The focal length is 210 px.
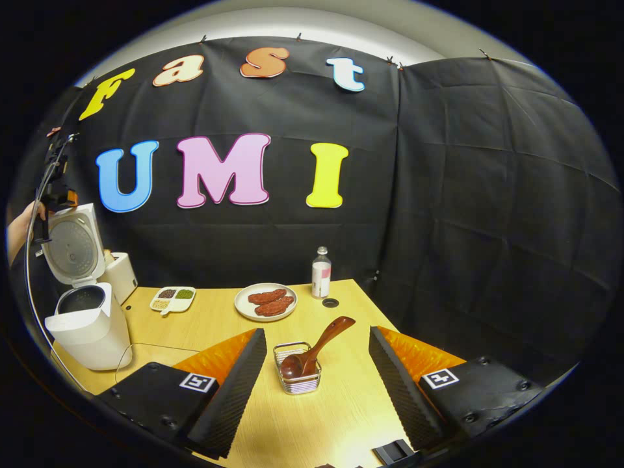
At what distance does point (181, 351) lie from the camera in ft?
1.157

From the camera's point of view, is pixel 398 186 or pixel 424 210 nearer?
pixel 424 210

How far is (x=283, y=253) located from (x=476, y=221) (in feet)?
2.669

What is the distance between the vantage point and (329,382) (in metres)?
0.316

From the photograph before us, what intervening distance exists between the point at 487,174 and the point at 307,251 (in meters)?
0.859

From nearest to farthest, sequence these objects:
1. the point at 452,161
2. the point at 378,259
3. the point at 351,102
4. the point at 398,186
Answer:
the point at 452,161, the point at 351,102, the point at 398,186, the point at 378,259

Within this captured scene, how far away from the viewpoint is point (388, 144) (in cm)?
90.4

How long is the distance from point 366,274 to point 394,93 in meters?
1.166

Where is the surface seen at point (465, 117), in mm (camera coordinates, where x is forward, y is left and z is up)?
(598, -686, 608)

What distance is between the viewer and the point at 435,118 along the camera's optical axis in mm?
727

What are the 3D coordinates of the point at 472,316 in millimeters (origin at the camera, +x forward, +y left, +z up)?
(611, -668, -385)

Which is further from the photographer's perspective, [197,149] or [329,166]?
[329,166]

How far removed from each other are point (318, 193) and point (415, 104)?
0.786m

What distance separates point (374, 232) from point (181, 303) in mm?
893

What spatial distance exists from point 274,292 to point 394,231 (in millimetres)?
660

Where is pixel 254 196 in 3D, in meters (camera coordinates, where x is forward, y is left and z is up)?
(0.749, 0.215, 0.159)

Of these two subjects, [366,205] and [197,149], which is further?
[366,205]

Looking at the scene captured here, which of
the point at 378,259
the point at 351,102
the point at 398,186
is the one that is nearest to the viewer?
the point at 351,102

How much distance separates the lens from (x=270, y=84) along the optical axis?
636 millimetres

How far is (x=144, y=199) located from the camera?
59.0 cm

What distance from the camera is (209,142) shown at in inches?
24.75

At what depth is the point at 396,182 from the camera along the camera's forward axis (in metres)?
0.948

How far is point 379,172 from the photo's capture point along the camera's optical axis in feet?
3.012
